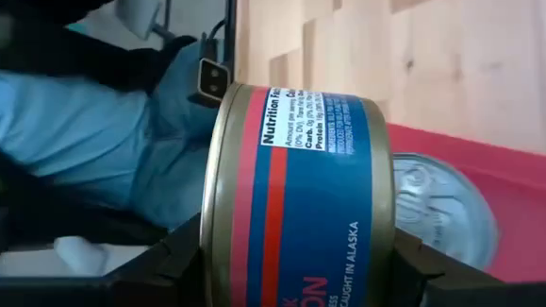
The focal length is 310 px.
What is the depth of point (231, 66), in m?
0.394
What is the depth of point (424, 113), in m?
0.239
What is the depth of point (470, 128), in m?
0.218
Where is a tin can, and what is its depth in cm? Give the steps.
Position in the image: (299, 201)
Opposite edges: (202, 208), (394, 208)
Apparent size = 394 - 202 = 192 px
Real size ~ 4.6 cm
Distance = focal length * real size / apparent size = 310 * 4.6 / 192 = 7.4 cm
